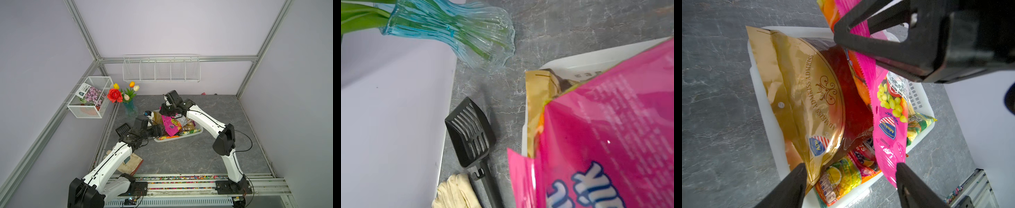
In the real scene, the black scoop at pixel (472, 133) and the spot at (513, 83) are separated by 5.2 inches, point to point.
In the real scene, the spot at (475, 160) and the spot at (378, 153) are separated by 9.2 inches, point to point.
In the real scene, the spot at (507, 47) and the spot at (438, 141) are separated by 13.0 inches, point to point.
In the real scene, the spot at (532, 53) and the spot at (449, 150) are separated by 11.5 inches, point to point.
Of the spot at (438, 141) and the spot at (378, 153), the more remote from the camera is the spot at (438, 141).
The estimated depth of the black scoop at pixel (472, 133) from the camera is 16.3 inches.
From the viewpoint of this photo, the spot at (449, 150) is 18.9 inches away.
The spot at (532, 53) appears at a camera distance of 13.1 inches.
